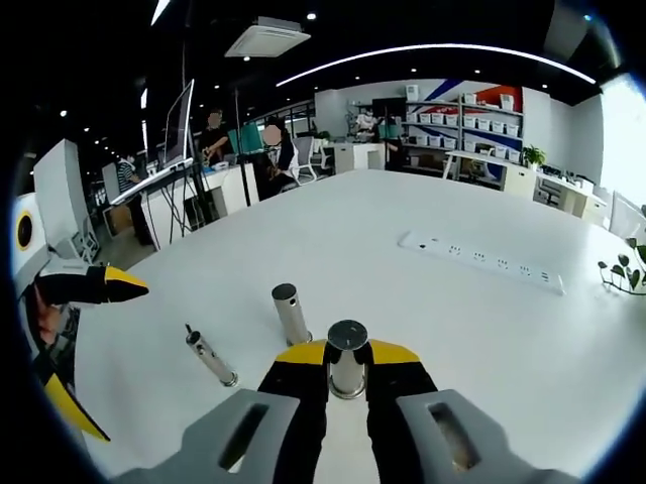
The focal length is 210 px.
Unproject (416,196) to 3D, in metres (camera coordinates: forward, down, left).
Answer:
(0.562, -0.145, -0.226)

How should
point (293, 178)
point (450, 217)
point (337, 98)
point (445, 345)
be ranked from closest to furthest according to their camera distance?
1. point (445, 345)
2. point (450, 217)
3. point (293, 178)
4. point (337, 98)

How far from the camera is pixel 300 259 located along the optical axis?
31.4 cm

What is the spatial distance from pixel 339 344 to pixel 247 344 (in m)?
0.13

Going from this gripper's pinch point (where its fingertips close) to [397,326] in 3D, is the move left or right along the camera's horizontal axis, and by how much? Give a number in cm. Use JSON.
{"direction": "right", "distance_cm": 5.6}

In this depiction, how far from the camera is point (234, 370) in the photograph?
15.5 centimetres

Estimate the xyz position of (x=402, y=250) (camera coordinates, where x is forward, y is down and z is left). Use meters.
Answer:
(0.317, 0.004, -0.101)

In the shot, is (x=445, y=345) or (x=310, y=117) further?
(x=310, y=117)

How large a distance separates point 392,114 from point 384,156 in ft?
2.80

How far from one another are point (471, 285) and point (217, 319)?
1.025 ft

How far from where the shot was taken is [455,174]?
11.913 feet

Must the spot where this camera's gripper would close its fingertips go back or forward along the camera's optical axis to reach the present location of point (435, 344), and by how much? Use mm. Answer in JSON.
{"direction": "forward", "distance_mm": 44}

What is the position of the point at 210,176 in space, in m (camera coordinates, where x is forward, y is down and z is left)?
(1.631, -0.644, 1.141)

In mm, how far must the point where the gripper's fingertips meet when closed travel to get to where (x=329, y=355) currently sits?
28

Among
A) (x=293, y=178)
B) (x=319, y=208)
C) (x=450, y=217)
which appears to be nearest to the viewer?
(x=450, y=217)

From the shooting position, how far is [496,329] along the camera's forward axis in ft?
0.55

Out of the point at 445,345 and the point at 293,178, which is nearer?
the point at 445,345

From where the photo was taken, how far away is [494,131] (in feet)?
10.16

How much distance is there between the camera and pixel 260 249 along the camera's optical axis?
348mm

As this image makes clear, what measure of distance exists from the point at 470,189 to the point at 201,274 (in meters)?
0.83

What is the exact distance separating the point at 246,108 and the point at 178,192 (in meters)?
0.94

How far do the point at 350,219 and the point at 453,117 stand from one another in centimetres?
499.7

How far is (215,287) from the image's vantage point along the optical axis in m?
0.26

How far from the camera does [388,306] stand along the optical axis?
0.22m

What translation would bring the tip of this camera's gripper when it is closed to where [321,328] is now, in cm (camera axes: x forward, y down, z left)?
(7.6, 1.8, 1.8)

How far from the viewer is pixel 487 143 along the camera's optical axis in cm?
334.6
